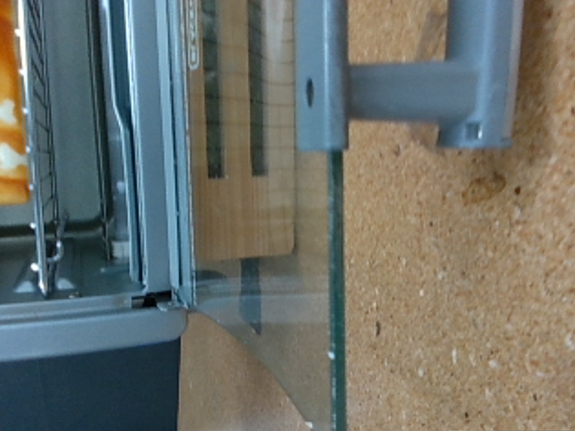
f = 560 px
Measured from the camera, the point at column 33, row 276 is 31 cm away.
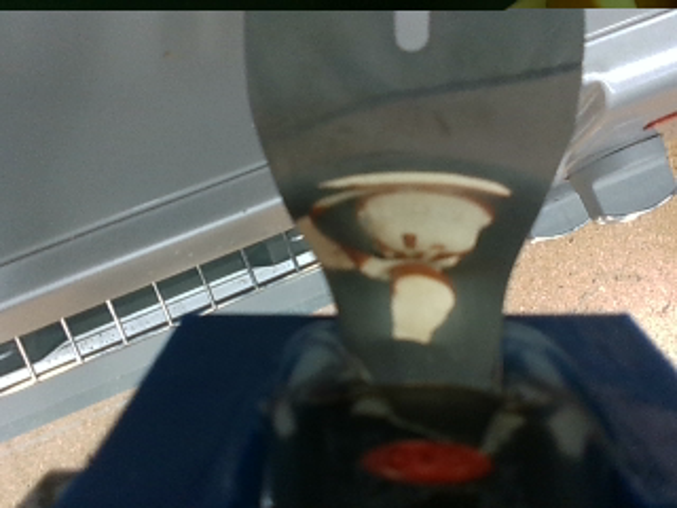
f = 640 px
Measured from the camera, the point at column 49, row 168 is 14 cm away.
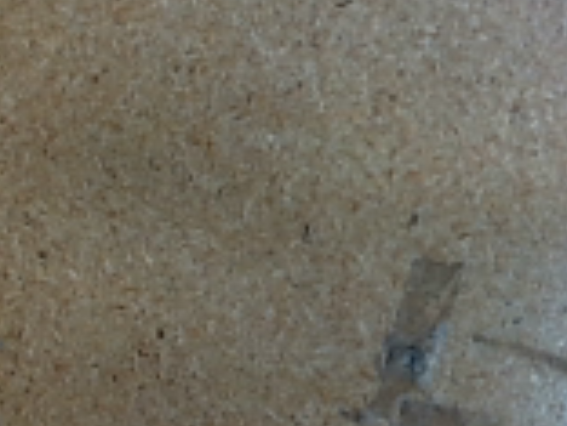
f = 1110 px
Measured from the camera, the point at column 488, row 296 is 25 cm away.
